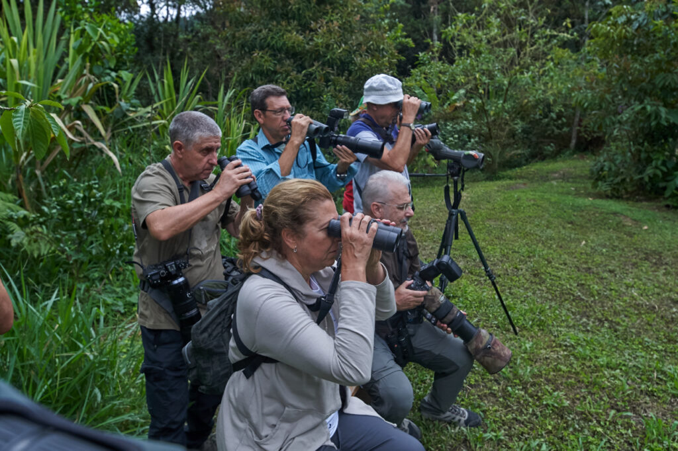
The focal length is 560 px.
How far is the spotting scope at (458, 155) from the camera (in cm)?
353.1
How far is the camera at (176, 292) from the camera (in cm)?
244.1
